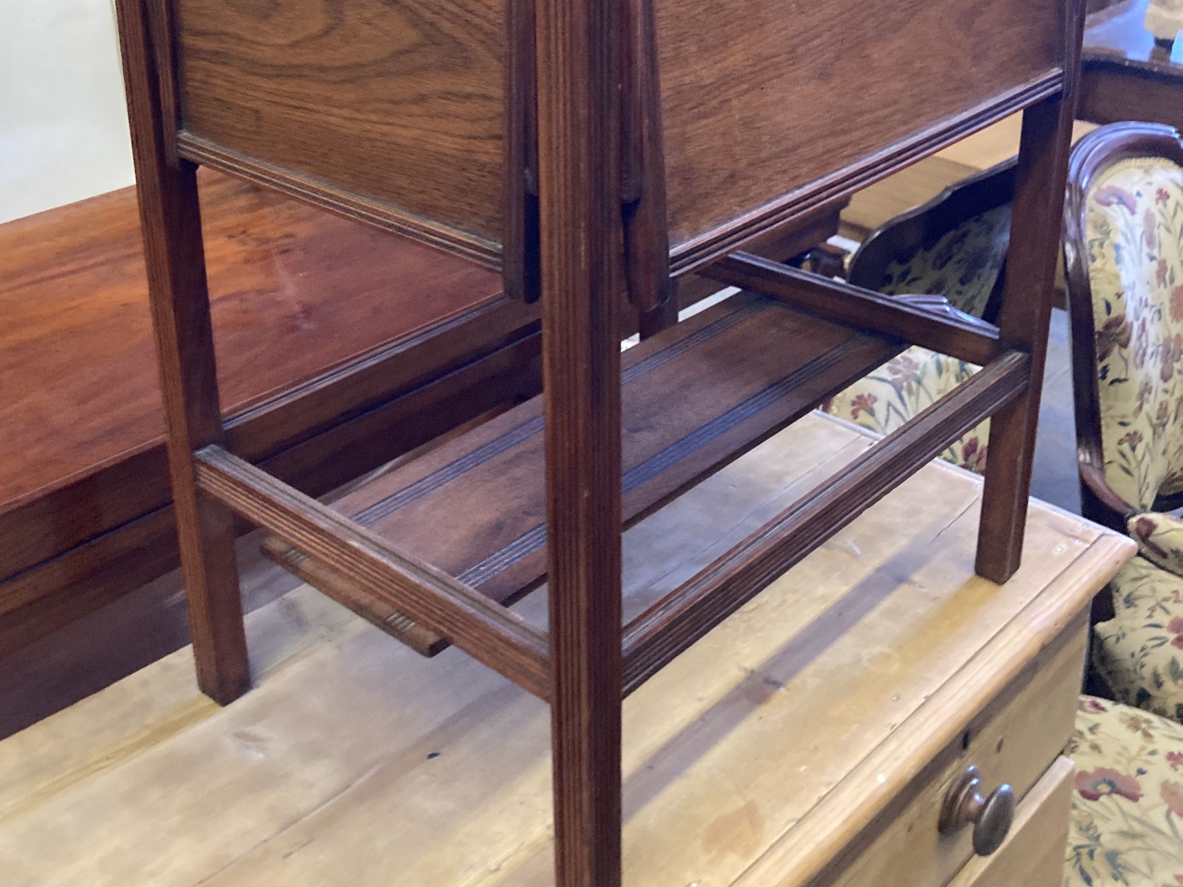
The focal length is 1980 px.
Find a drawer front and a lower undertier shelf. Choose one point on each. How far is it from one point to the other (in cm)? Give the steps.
Drawer front: pixel (920, 845), depth ≈ 105.4 cm
Lower undertier shelf: pixel (659, 452), depth ≈ 107.1 cm
Difference across the image ≈ 24.9 cm
Depth difference = 107.1 − 105.4 = 1.7 cm
Distance = √(difference across the image² + depth difference²) = √(24.9² + 1.7²) = 25.0 cm
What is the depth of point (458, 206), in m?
0.853
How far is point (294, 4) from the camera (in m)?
0.898
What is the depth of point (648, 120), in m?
0.818
